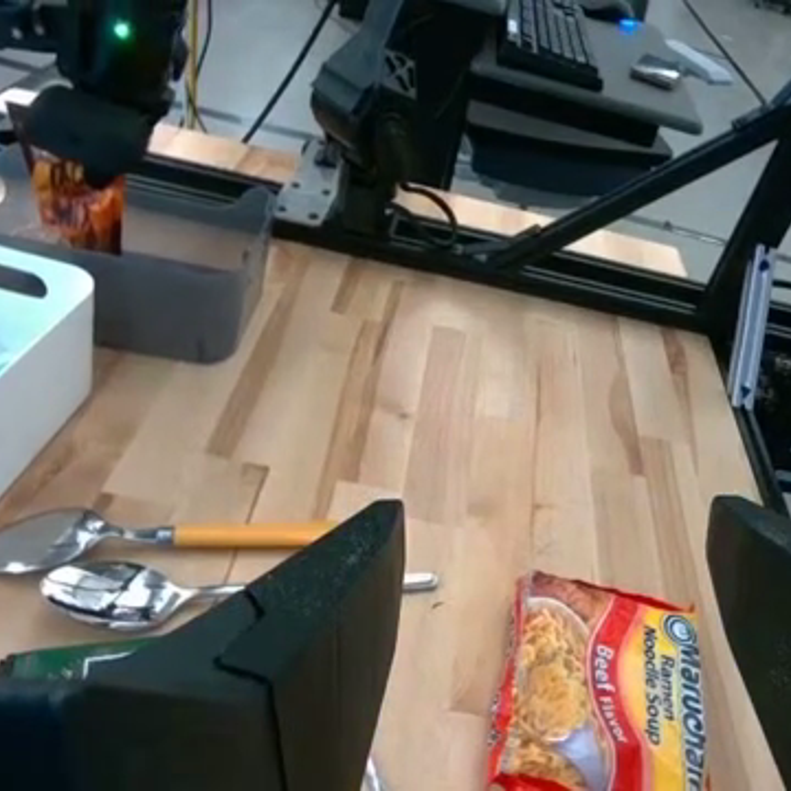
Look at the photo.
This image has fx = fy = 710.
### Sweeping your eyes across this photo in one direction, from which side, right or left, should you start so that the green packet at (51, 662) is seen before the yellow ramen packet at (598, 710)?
left

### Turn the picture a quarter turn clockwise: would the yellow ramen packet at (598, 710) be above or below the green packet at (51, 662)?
below

